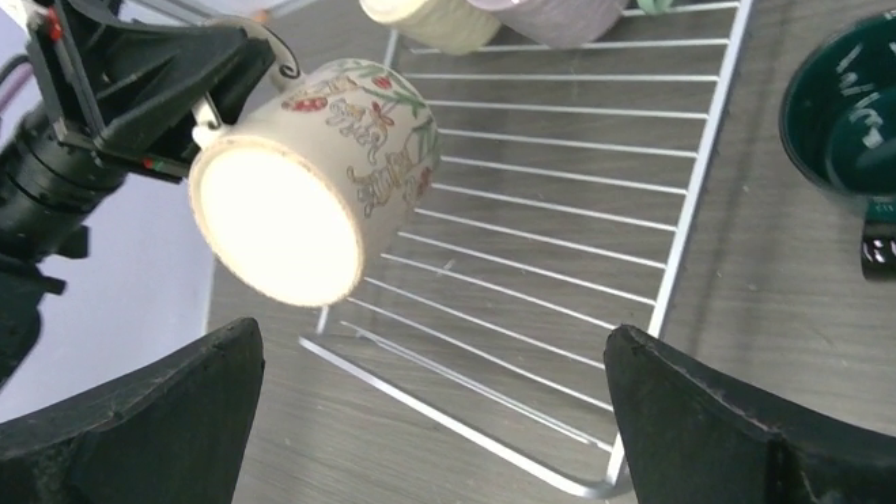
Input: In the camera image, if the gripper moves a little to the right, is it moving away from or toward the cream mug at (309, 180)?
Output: away from
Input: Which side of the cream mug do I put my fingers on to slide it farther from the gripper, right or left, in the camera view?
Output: right
